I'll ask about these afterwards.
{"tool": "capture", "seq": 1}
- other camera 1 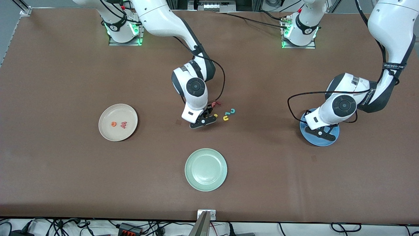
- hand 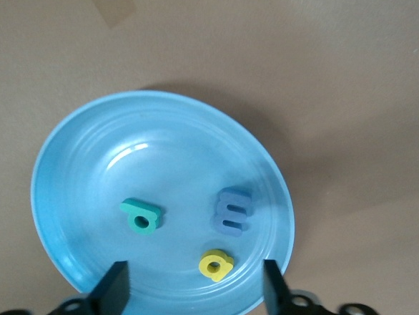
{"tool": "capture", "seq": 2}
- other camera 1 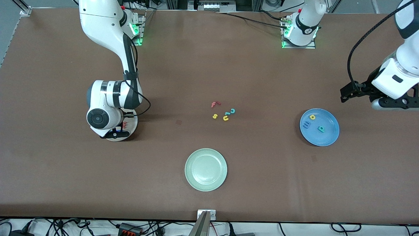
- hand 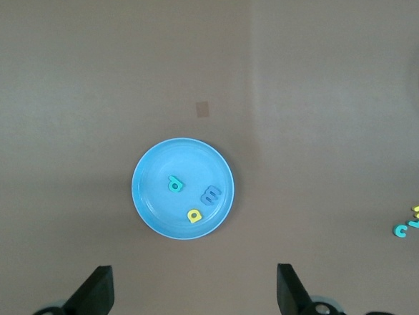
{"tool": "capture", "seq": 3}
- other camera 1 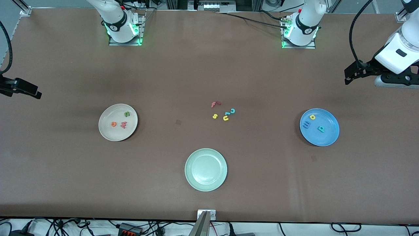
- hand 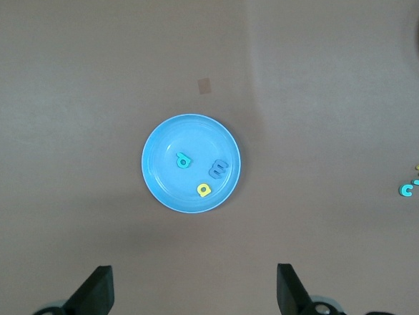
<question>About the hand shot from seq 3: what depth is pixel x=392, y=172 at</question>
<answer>Its depth is about 21.7 in.</answer>
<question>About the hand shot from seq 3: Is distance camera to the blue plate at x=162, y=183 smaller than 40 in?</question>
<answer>Yes</answer>
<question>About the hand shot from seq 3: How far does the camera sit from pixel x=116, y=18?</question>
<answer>Close to 22.0 in.</answer>
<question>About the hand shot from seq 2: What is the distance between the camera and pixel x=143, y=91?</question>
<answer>Depth: 21.4 in.</answer>
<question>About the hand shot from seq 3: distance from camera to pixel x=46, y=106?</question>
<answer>Roughly 22.9 in from the viewpoint.</answer>
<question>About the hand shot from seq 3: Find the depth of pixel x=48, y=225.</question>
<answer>Approximately 23.7 in.</answer>
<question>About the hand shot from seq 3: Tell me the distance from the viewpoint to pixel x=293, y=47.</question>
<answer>I'd estimate 21.4 in.</answer>
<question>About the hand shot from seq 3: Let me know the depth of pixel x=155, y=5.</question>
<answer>21.7 in from the camera.</answer>
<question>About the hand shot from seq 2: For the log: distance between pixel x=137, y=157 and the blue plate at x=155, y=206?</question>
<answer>approx 4.1 in</answer>
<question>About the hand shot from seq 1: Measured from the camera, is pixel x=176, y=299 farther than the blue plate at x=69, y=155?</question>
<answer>Yes</answer>
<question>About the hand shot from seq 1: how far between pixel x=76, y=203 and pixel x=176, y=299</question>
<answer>Close to 4.7 in.</answer>
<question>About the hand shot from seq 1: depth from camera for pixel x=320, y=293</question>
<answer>Depth: 9.0 in.</answer>
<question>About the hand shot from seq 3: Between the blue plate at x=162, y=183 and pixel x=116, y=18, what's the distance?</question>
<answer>Around 13.4 in, point to point.</answer>
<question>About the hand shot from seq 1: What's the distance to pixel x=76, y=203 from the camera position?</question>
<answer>It's about 8.7 in away.</answer>
